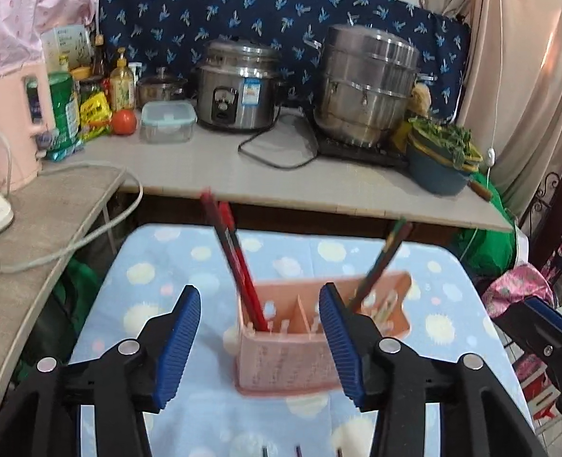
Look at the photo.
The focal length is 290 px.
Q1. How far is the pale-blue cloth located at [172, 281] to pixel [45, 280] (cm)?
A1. About 19.7 centimeters

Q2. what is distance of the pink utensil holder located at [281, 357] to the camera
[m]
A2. About 0.249 meters

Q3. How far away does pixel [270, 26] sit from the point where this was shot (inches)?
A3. About 33.2 inches

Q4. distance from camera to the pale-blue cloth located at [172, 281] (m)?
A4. About 0.428 meters

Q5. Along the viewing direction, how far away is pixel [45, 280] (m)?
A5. About 0.291 meters

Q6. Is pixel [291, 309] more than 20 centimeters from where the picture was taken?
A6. Yes

